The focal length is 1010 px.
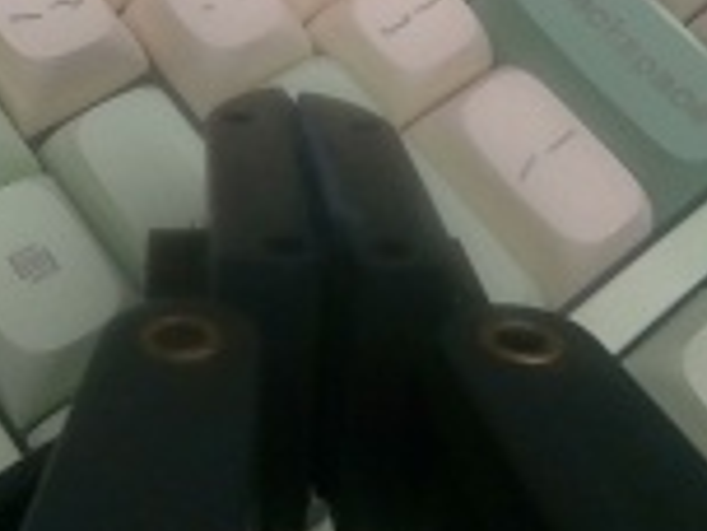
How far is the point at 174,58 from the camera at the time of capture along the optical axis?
0.375ft

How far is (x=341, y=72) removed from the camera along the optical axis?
119mm

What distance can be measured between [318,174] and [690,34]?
76mm

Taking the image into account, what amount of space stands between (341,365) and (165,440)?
0.062 ft

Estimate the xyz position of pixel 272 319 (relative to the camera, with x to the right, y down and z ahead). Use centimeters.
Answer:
(-0.6, 0.4, 7.6)

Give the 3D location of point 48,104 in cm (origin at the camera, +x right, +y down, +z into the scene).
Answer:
(-3.4, -1.8, 10.7)

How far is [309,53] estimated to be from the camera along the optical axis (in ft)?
0.397

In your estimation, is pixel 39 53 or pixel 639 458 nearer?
pixel 639 458

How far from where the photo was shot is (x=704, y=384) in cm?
11.5

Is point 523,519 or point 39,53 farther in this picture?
point 39,53

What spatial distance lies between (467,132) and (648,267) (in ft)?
0.088

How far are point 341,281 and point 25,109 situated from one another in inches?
1.97

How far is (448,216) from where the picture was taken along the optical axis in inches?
4.60

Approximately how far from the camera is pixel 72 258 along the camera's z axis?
0.327 feet

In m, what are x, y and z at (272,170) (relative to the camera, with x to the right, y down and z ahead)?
(-0.007, -0.008, 0.086)

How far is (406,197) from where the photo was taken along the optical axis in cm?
8.4

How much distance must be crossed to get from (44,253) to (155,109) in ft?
0.069

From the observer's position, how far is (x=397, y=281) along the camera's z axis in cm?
7.5

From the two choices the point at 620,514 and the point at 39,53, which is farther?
the point at 39,53

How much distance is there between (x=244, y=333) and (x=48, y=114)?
51mm

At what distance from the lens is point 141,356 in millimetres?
68
